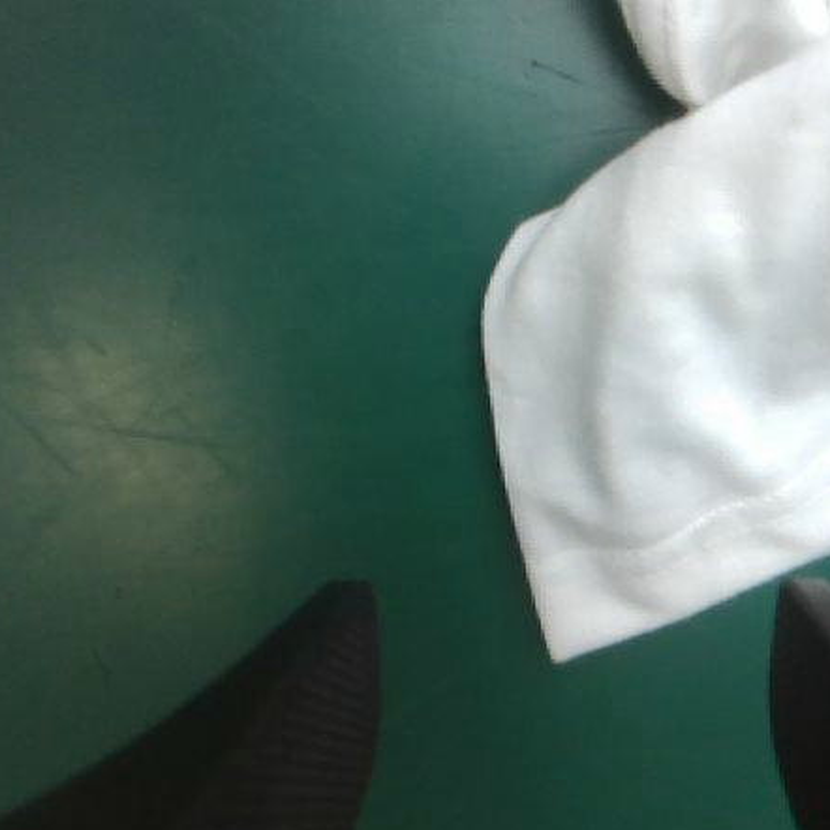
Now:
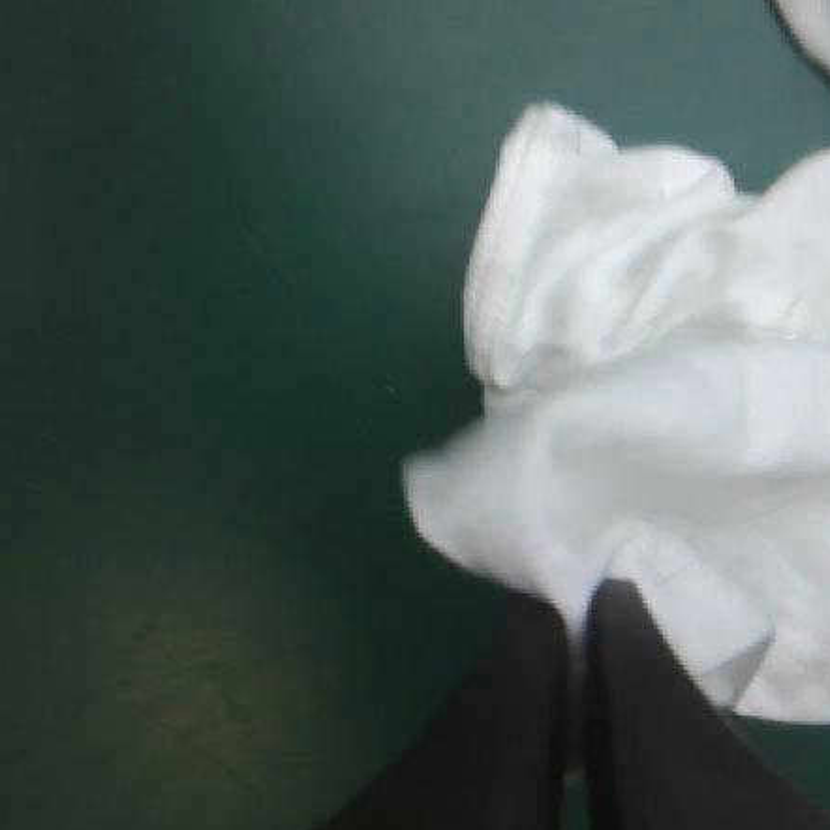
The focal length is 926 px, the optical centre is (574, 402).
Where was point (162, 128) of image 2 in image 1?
out of view
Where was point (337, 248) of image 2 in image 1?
out of view
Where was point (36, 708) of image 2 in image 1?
out of view
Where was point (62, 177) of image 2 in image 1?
out of view
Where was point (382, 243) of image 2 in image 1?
out of view
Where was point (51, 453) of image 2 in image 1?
out of view
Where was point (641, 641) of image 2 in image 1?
on the gripper
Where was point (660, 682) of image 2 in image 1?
on the gripper
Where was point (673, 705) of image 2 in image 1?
on the gripper
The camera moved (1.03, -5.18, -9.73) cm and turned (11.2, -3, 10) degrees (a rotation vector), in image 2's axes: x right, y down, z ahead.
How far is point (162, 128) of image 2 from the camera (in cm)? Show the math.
Same point in image 1: out of view, so can't triangulate
Estimated depth ≈ 24.2 cm
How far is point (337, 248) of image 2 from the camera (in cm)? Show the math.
Same point in image 1: out of view, so can't triangulate
Estimated depth ≈ 24.8 cm
